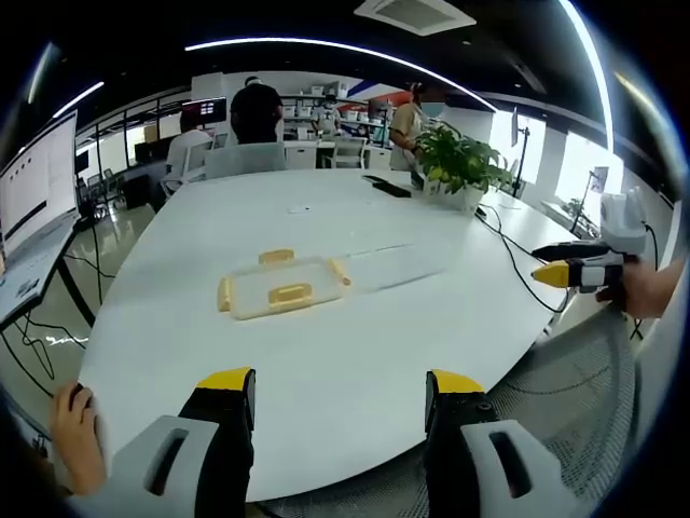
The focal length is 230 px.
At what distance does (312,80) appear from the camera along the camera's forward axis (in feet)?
13.42

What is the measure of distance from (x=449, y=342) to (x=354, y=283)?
17.3 centimetres

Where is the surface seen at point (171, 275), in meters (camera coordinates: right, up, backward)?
(-0.313, -0.015, -0.336)

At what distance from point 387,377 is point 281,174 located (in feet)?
3.27

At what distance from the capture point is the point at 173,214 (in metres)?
0.57

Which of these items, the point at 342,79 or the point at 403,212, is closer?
the point at 403,212

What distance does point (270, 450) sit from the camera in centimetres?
15.2

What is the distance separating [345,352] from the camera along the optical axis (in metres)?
0.26

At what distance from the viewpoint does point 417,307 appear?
0.33 meters

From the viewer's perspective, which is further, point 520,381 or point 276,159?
point 276,159

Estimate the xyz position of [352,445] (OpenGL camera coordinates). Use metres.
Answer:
(0.010, -0.166, -0.166)

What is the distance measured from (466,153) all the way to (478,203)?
188 millimetres

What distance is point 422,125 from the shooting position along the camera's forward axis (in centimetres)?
145.2

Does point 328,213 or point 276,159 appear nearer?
point 328,213

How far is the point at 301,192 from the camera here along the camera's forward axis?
0.74 m

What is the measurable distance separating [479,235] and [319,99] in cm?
555.1

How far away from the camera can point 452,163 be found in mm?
680

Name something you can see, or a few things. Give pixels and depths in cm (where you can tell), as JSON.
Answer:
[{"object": "white table", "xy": [356, 356], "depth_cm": 25.4}, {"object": "potted plant", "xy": [458, 164], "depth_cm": 66.9}, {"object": "clear container", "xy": [399, 262]}, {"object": "lid", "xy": [283, 287]}]
